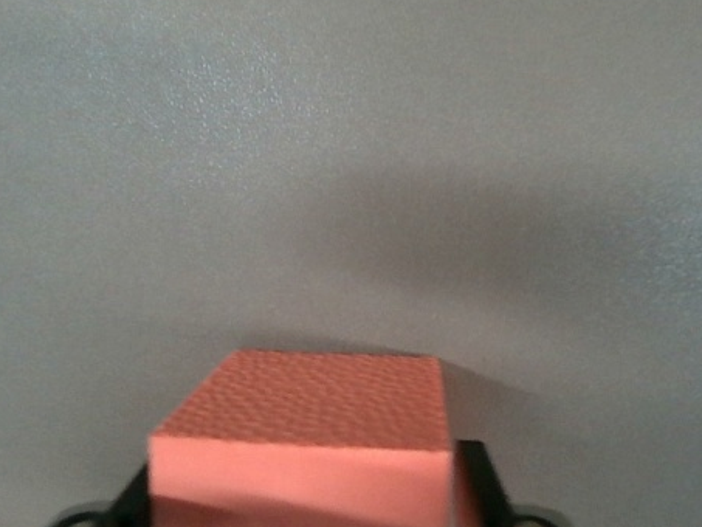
Prompt: The point at (628, 228) is how far from the camera? Roughly is fine.
Response: 162mm.

Prompt: between the point at (225, 223) and the point at (191, 462) which is further from camera
Response: The point at (225, 223).

Prompt: Checking: how far is the point at (423, 439) from my camera right now? Roughly is fine.
Response: 120mm.

Prompt: Guess how far the point at (135, 222) is from the lens. Roughly is fine.
Response: 177mm.

Prompt: Estimate the distance between the camera and the point at (569, 200). Roughly is fine.
Response: 163mm.

Prompt: Work out how far the point at (628, 228) is from the point at (423, 439). Roughly is fine.
Response: 87mm.

Prompt: Range to the point at (598, 200)? Roughly is fine.
Response: 162mm.

